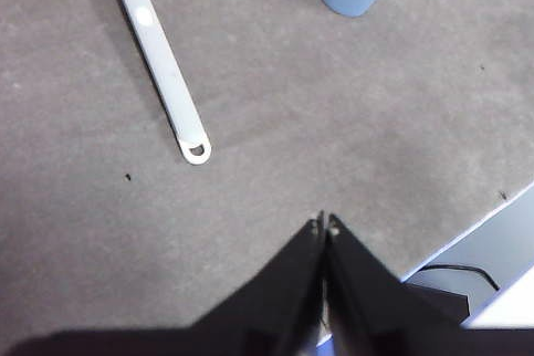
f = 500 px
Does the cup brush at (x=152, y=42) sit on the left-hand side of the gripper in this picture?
Yes.
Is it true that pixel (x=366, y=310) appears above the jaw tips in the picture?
No.
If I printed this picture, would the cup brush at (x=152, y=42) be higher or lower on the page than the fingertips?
Higher.
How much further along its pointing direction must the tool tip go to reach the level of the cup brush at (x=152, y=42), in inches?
10.4
